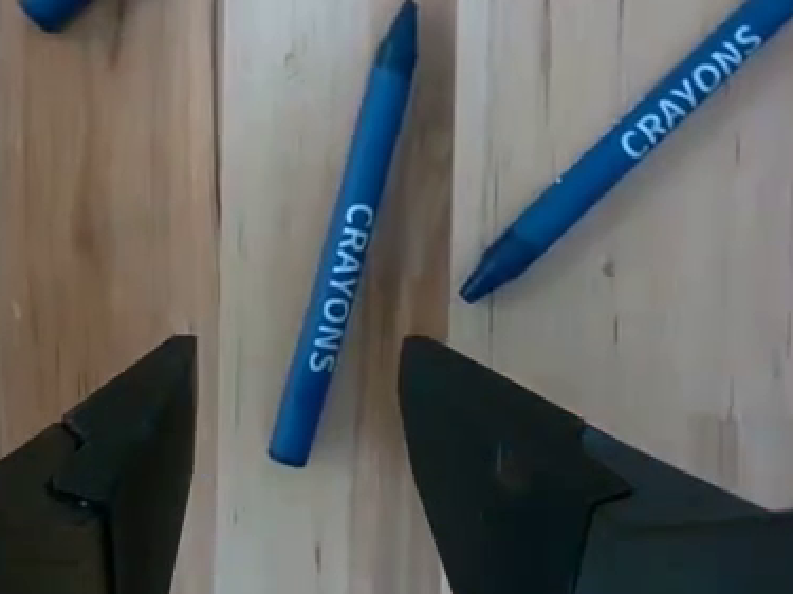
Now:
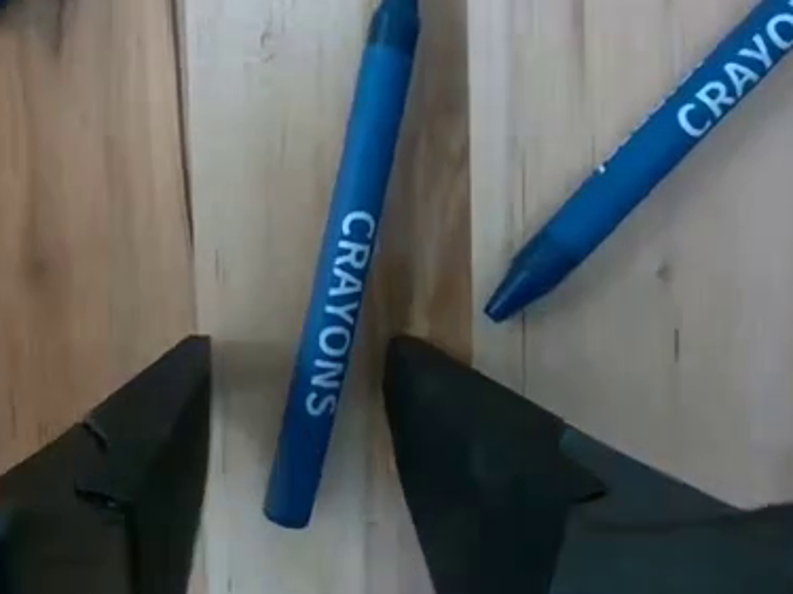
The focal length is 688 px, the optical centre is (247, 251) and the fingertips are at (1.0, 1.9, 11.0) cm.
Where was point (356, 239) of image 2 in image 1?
[357, 227]
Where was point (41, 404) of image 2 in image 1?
[82, 357]
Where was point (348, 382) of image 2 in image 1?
[345, 345]
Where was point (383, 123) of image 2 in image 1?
[384, 133]
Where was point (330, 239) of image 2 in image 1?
[336, 226]
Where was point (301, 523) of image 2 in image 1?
[300, 462]
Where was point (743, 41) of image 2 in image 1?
[675, 83]
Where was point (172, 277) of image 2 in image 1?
[200, 253]
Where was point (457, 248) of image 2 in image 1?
[440, 241]
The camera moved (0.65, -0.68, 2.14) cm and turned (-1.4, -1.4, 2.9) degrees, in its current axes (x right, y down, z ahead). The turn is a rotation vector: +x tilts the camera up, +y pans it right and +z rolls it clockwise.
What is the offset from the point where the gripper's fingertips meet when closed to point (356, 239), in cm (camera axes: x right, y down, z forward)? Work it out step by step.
In image 1: (357, 227)
Lens distortion: small
Without the rotation = (357, 227) rotated by (1.4, 1.4, -2.9) degrees = (373, 204)
Parallax in y = 204 - 239 = -35 px
Pixels from centre = 204 - 251 = -47 px
Depth = (focal length × move down - pixels from centre × move ahead) / parallax = (688 × (-0.68) - (-47) × 2.14) / (-35) = (-467.84 - (-100.58)) / (-35) = -367.26 / (-35) = 10.5 cm
Right of the camera = (x - centre x) × depth / focal length = (356 - 247) × 10.5 / 688 = 1.7 cm
Down from the camera = (y - centre y) × depth / focal length = (239 - 251) × 10.5 / 688 = -0.2 cm
Offset = (right, down, depth) - fingertips = (1.7, -0.2, 10.5) - (1.0, 1.9, 11.0) = (0.7, -2.1, -0.5) cm
Between the fingers? no
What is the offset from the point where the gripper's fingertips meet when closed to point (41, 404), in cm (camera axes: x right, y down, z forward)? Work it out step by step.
In image 1: (82, 357)
Lens distortion: small
Without the rotation = (82, 357) rotated by (1.4, 1.4, -2.9) degrees = (105, 347)
Parallax in x = 105 - 41 = 64 px
Pixels from centre = 105 - 247 = -142 px
Depth = (focal length × move right - pixels from centre × move ahead) / parallax = (688 × 0.65 - (-142) × 2.14) / 64 = (447.2 - (-303.88)) / 64 = 751.08 / 64 = 11.7 cm
Right of the camera = (x - centre x) × depth / focal length = (41 - 247) × 11.7 / 688 = -3.5 cm
Down from the camera = (y - centre y) × depth / focal length = (404 - 251) × 11.7 / 688 = 2.6 cm
Offset = (right, down, depth) - fingertips = (-3.5, 2.6, 11.7) - (1.0, 1.9, 11.0) = (-4.5, 0.7, 0.7) cm
Between the fingers? maybe
